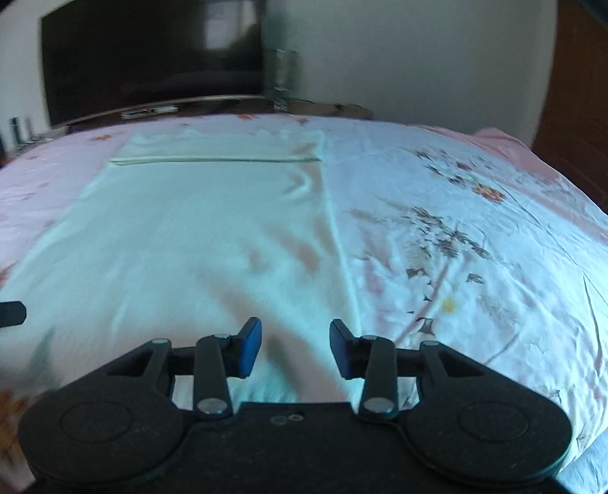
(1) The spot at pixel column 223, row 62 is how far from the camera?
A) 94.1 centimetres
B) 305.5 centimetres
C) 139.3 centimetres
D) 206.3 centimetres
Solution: A) 94.1 centimetres
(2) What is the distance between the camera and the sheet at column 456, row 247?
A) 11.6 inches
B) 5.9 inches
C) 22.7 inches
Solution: A) 11.6 inches
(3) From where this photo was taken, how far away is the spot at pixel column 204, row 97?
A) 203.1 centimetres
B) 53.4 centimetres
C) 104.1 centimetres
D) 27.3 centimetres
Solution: C) 104.1 centimetres
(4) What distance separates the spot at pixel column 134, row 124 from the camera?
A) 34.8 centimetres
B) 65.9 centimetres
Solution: B) 65.9 centimetres
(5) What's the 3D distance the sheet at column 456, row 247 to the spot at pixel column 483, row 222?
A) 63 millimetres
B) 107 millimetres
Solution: B) 107 millimetres
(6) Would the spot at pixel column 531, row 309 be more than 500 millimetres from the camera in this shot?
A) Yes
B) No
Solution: B) No
